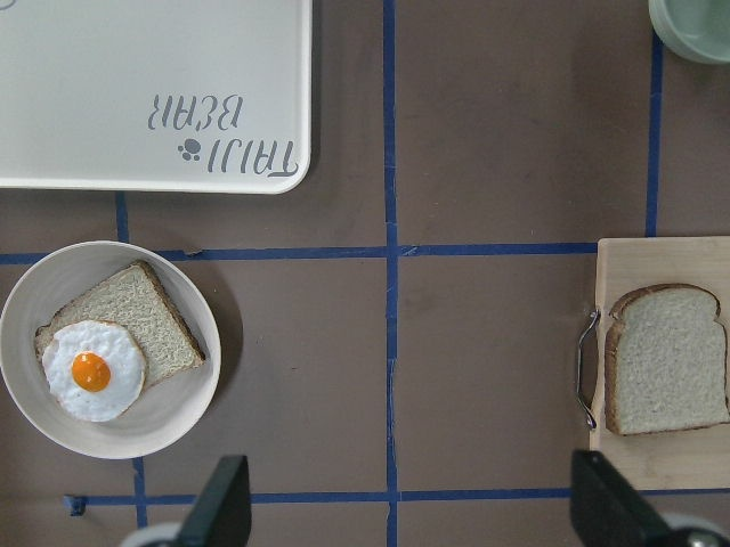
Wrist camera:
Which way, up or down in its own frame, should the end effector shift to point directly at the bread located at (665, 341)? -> down
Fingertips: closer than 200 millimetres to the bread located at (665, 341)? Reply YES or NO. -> NO
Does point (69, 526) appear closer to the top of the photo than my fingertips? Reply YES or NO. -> NO
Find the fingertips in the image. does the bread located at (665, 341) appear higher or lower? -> higher
